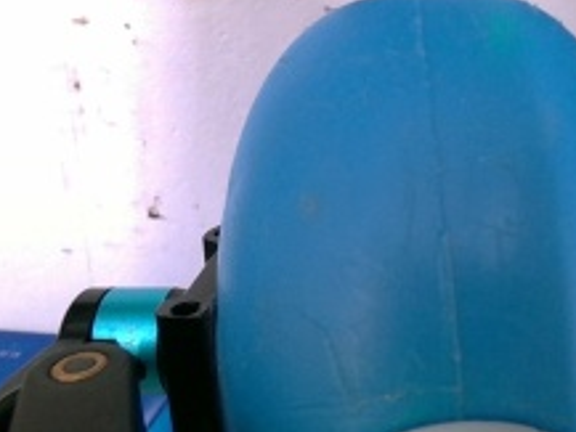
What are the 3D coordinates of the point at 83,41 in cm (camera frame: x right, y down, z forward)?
(-10.0, -8.7, 31.0)

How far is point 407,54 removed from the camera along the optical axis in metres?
0.078

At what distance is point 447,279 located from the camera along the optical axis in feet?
0.213

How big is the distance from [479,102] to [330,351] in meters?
0.037

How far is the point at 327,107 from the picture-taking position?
0.078 meters

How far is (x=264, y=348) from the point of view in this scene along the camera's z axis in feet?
0.231

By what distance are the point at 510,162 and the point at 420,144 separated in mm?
11

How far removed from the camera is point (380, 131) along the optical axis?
73mm

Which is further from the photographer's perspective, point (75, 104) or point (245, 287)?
point (75, 104)

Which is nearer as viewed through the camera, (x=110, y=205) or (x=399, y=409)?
(x=399, y=409)

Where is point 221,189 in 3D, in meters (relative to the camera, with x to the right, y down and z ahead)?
(-0.034, -0.014, 0.321)

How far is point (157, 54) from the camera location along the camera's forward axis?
305 mm

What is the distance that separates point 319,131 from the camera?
0.077m

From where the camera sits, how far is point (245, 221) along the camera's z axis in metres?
0.078

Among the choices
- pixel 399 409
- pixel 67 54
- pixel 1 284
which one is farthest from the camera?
pixel 1 284

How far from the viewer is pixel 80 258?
0.347 m

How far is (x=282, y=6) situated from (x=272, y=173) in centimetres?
23.0

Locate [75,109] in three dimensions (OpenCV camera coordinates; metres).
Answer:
(-0.108, -0.055, 0.321)

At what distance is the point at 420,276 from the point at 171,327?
0.124 ft

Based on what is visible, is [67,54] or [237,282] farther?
[67,54]

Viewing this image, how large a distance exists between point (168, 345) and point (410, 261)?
3.8 centimetres

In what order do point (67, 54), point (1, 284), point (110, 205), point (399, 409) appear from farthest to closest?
point (1, 284) → point (110, 205) → point (67, 54) → point (399, 409)
